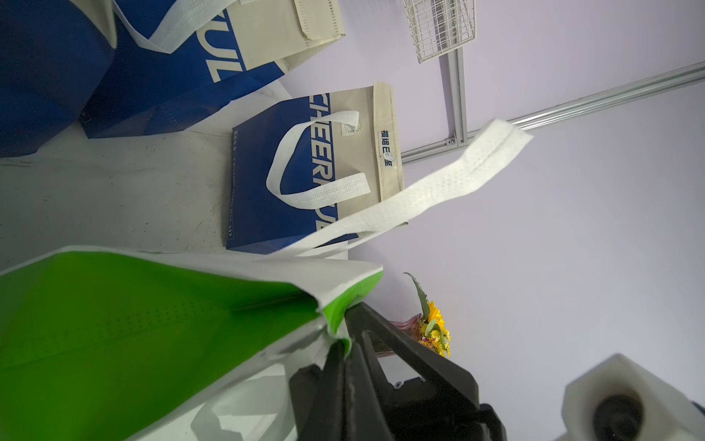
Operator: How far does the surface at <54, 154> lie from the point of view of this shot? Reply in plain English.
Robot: I'd estimate 22 cm.
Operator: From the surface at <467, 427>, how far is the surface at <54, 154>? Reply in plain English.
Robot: Roughly 38 cm.
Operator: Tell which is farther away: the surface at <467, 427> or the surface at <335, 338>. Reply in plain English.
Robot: Farther: the surface at <467, 427>
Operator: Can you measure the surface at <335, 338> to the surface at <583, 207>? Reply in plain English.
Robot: They're about 79 cm apart.
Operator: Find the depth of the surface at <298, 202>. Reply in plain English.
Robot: The surface at <298, 202> sits about 31 cm away.
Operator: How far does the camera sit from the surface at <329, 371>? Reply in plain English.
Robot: About 8 cm from the camera.
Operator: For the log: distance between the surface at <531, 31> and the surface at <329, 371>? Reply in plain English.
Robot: I get 72 cm.
